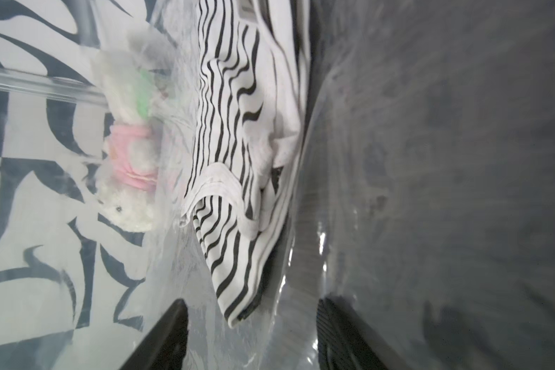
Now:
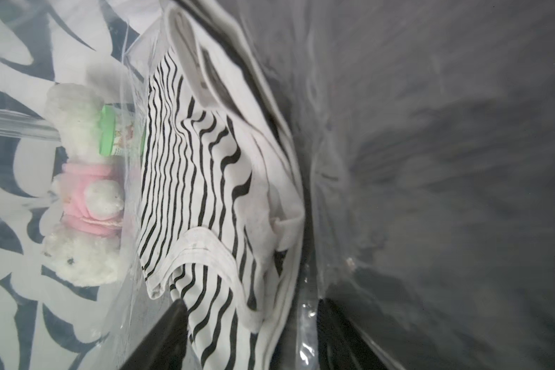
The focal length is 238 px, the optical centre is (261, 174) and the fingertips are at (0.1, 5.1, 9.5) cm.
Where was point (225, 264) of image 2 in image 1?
[233, 190]
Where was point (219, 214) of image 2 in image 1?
[231, 148]
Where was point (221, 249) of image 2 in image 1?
[231, 178]
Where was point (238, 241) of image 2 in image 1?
[245, 169]
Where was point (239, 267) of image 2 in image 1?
[243, 189]
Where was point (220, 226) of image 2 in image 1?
[231, 158]
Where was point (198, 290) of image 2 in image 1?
[214, 218]
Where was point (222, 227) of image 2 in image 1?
[232, 158]
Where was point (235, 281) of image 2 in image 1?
[239, 201]
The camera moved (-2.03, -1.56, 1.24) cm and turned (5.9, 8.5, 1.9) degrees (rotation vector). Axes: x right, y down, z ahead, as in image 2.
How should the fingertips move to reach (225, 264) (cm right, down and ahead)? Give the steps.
In image 1: (233, 190)
Lens distortion: small, but non-square pixels can throw off triangulation
Depth ≈ 13.0 cm
Right of the camera ≈ -2.0 cm
Down from the camera ≈ 4.6 cm
From the fingertips = (right, down, depth) - fingertips = (-2.0, 4.6, 13.0) - (0.1, 5.1, 9.5) = (-2.1, -0.5, 3.5) cm
Between the fingers? no
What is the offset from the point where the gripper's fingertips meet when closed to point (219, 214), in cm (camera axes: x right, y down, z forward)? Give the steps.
In image 1: (231, 148)
Lens distortion: small, but non-square pixels can throw off triangulation
Depth ≈ 13.7 cm
Right of the camera ≈ -2.4 cm
Down from the camera ≈ 2.1 cm
From the fingertips = (right, down, depth) - fingertips = (-2.4, 2.1, 13.7) - (0.1, 5.1, 9.5) = (-2.5, -3.0, 4.2) cm
Between the fingers? no
